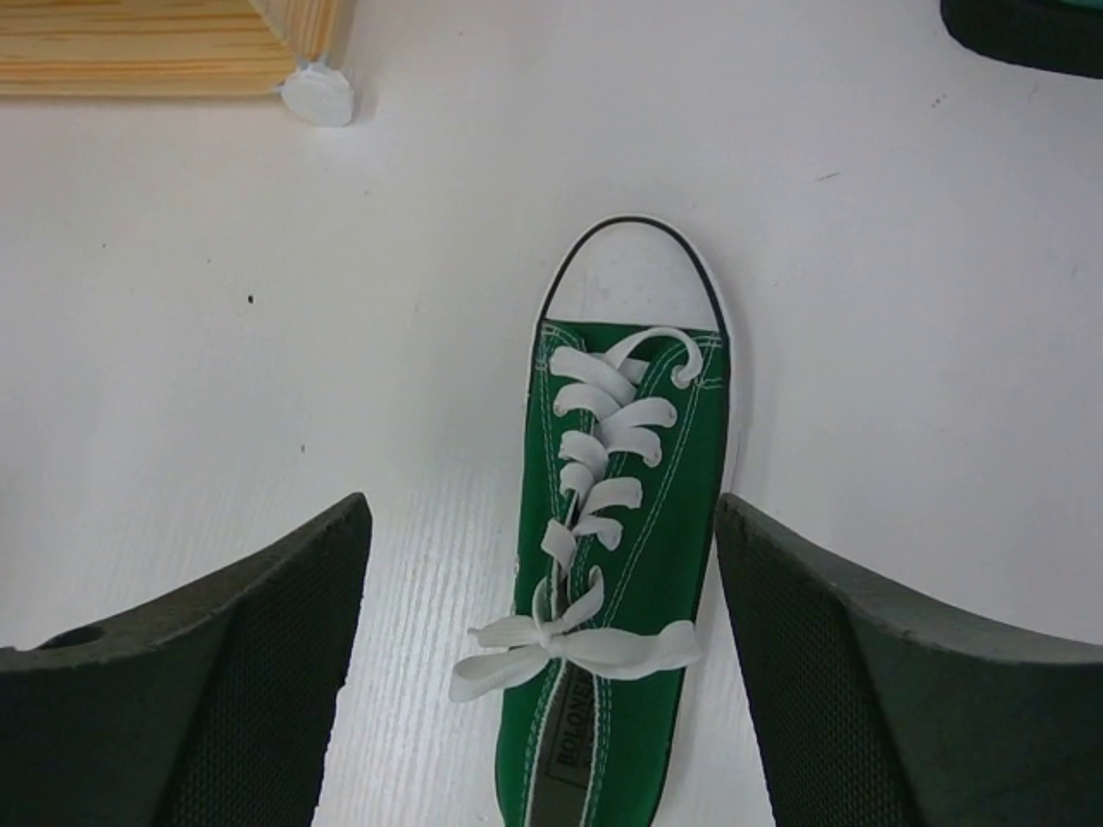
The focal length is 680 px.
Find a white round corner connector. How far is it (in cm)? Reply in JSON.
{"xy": [316, 93], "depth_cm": 34.8}
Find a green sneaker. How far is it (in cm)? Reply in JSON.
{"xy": [626, 426], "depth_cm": 25.1}
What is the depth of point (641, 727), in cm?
23.3
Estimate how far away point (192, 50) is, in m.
0.38
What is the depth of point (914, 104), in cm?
31.7
